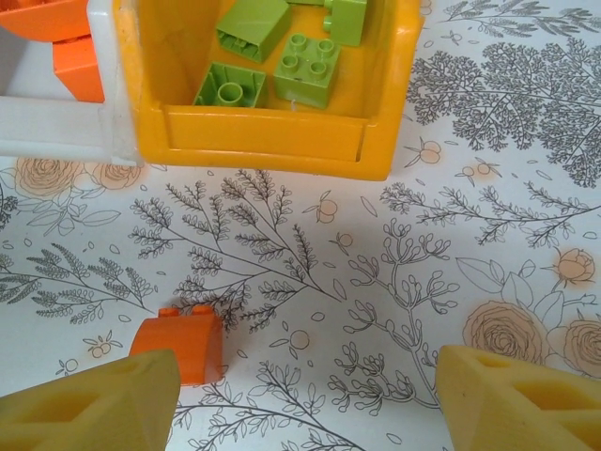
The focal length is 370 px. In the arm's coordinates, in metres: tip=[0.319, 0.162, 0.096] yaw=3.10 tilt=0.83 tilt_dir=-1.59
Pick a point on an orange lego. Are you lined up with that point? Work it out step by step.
Orange lego: at (192, 335)
Where the gripper would land if lowered vertically: (311, 369)
Offset right in the picture ≈ -0.048 m
Offset up in the picture ≈ 0.013 m
Picture right, in the arm's axes = (cos(yaw), sin(yaw)) = (cos(3.10), sin(3.10)) = (-0.999, 0.042)
Picture up, in the arm's axes = (-sin(yaw), cos(yaw)) = (-0.042, -0.999)
Move = offset right * picture right + offset up * picture up = -0.048 * (-0.999, 0.042) + 0.013 * (-0.042, -0.999) = (0.047, -0.015) m
Goal = tip + move = (0.319, 0.162) + (0.047, -0.015) = (0.366, 0.147) m
Length of the move = sqrt(0.047^2 + (-0.015)^2) = 0.049 m
Lined up (within 0.02 m)? 0.049 >= 0.02, so no
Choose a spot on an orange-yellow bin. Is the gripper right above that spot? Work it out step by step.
Orange-yellow bin: at (167, 37)
Where the gripper would land if lowered vertically: (311, 369)
Offset right in the picture ≈ -0.062 m
Offset up in the picture ≈ 0.146 m
Picture right, in the arm's axes = (cos(yaw), sin(yaw)) = (cos(3.10), sin(3.10)) = (-0.999, 0.042)
Picture up, in the arm's axes = (-sin(yaw), cos(yaw)) = (-0.042, -0.999)
Move = offset right * picture right + offset up * picture up = -0.062 * (-0.999, 0.042) + 0.146 * (-0.042, -0.999) = (0.056, -0.148) m
Goal = tip + move = (0.319, 0.162) + (0.056, -0.148) = (0.375, 0.014) m
Length of the move = sqrt(0.056^2 + (-0.148)^2) = 0.158 m
Lined up (within 0.02 m)? 0.158 >= 0.02, so no
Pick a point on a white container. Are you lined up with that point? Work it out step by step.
White container: at (44, 124)
Where the gripper would land if lowered vertically: (311, 369)
Offset right in the picture ≈ -0.123 m
Offset up in the picture ≈ 0.109 m
Picture right, in the arm's axes = (cos(yaw), sin(yaw)) = (cos(3.10), sin(3.10)) = (-0.999, 0.042)
Picture up, in the arm's axes = (-sin(yaw), cos(yaw)) = (-0.042, -0.999)
Move = offset right * picture right + offset up * picture up = -0.123 * (-0.999, 0.042) + 0.109 * (-0.042, -0.999) = (0.118, -0.114) m
Goal = tip + move = (0.319, 0.162) + (0.118, -0.114) = (0.437, 0.048) m
Length of the move = sqrt(0.118^2 + (-0.114)^2) = 0.164 m
Lined up (within 0.02 m)? 0.164 >= 0.02, so no
